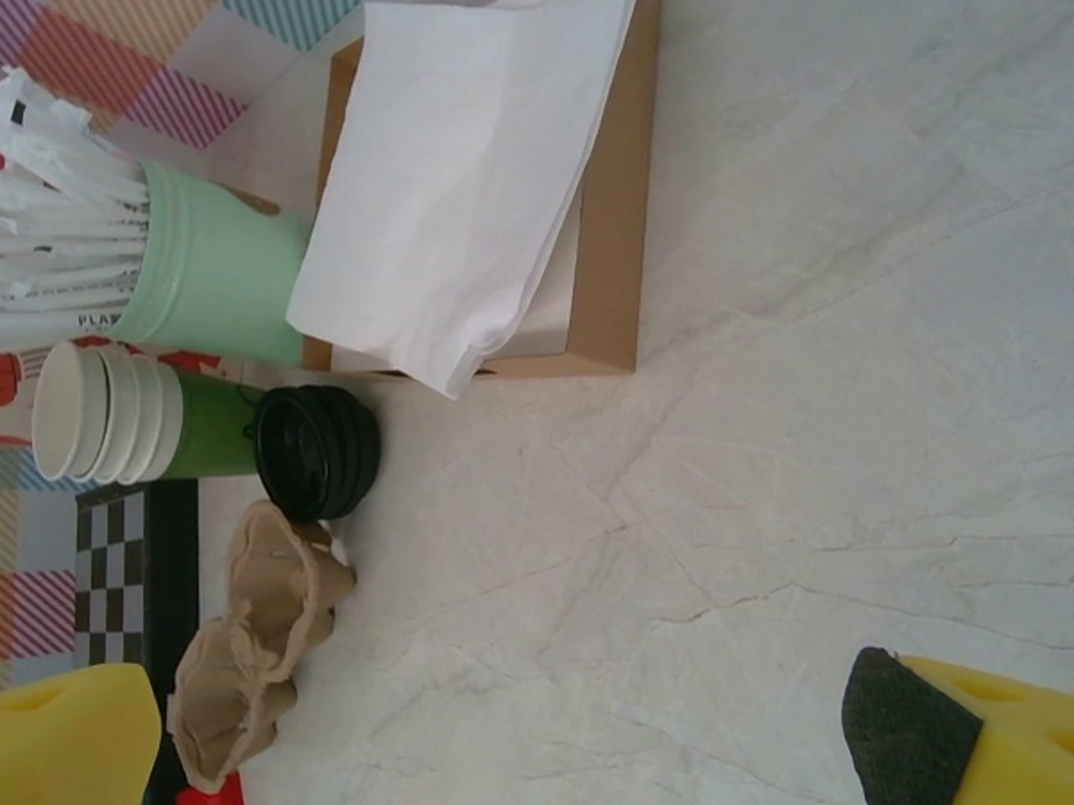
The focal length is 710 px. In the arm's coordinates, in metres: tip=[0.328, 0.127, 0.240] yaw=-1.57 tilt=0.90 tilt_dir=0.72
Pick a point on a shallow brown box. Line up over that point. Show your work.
Shallow brown box: pixel (609, 235)
Spot straight below the gripper: (892, 596)
Offset right in the image ≈ -0.094 m
Offset up in the image ≈ 0.163 m
Image right, in the arm's axes = (cos(yaw), sin(yaw)) = (cos(-1.57), sin(-1.57)) = (0.001, -1.000)
Image up, in the arm's axes = (-sin(yaw), cos(yaw)) = (1.000, 0.001)
Move = offset right * image right + offset up * image up = -0.094 * (0.001, -1.000) + 0.163 * (1.000, 0.001) = (0.163, 0.094) m
New position = tip + move = (0.328, 0.127) + (0.163, 0.094) = (0.491, 0.221) m
Distance to move = sqrt(0.163^2 + 0.094^2) = 0.188 m
Lined up to begin with (within 0.02 m)? 0.188 >= 0.02, so no
